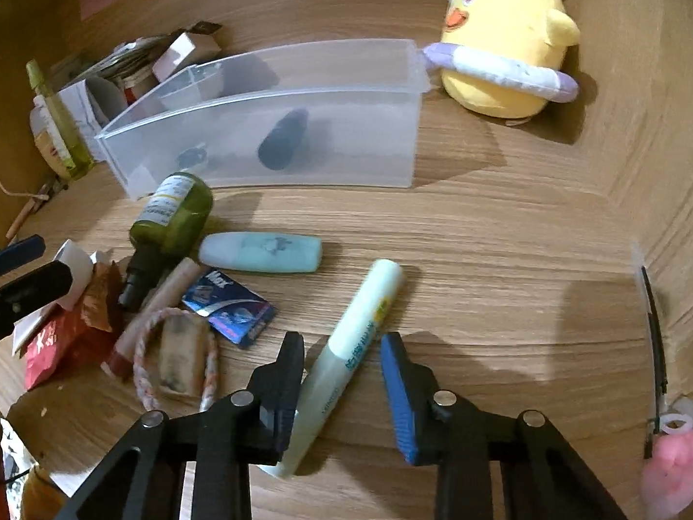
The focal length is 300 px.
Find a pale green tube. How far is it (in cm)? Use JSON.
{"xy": [354, 332], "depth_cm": 12.1}
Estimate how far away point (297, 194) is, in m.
0.20
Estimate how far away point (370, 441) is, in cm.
10.6
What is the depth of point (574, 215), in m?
0.17
